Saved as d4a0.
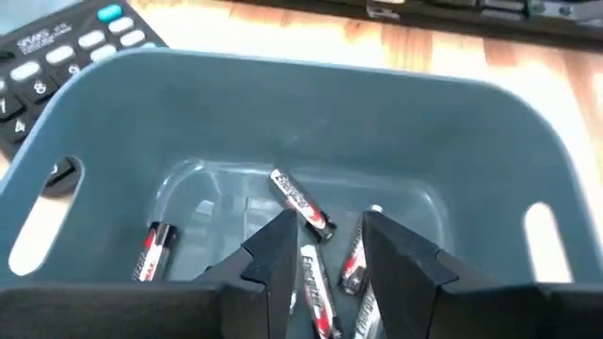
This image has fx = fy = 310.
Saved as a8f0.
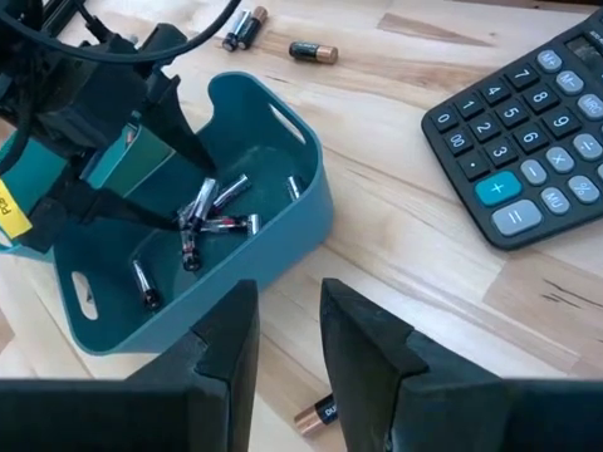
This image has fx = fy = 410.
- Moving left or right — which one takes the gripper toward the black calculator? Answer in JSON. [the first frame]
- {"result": "left"}
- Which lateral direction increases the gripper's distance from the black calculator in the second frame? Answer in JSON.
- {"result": "left"}
